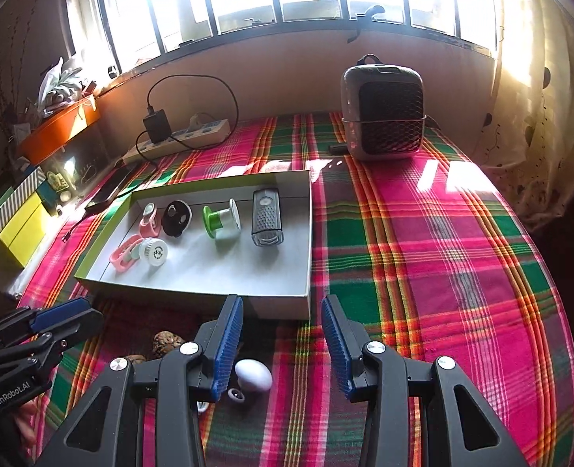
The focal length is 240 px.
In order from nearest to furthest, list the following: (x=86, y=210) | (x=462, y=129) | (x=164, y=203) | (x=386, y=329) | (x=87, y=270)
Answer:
1. (x=386, y=329)
2. (x=87, y=270)
3. (x=164, y=203)
4. (x=86, y=210)
5. (x=462, y=129)

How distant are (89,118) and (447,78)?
87.5 centimetres

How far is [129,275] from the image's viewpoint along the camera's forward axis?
22.0 centimetres

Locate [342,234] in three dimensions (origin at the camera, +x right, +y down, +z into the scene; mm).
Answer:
(52, 1, 227)

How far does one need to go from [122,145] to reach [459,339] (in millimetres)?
800

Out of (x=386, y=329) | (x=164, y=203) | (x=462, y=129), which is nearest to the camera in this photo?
(x=386, y=329)

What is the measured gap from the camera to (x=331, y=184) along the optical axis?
0.28 m

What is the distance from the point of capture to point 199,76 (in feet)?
1.44

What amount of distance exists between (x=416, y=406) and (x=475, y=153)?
2.241ft

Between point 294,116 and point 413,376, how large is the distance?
528 mm

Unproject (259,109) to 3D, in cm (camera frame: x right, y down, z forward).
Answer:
(-6.0, -28.4, 50.2)

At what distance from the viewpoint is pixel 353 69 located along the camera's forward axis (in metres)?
0.24

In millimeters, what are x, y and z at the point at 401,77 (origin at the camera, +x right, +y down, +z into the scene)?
(141, -193, 230)

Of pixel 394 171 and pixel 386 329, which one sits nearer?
pixel 386 329

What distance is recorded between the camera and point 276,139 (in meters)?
0.41

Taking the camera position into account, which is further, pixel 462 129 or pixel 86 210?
pixel 462 129

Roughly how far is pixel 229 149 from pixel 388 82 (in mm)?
284

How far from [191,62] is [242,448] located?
2.084 feet

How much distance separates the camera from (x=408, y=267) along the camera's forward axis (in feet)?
0.61

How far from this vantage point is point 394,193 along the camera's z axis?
0.26 metres

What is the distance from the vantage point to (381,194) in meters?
0.26

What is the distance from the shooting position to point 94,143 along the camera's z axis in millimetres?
470

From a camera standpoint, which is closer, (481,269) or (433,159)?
(481,269)
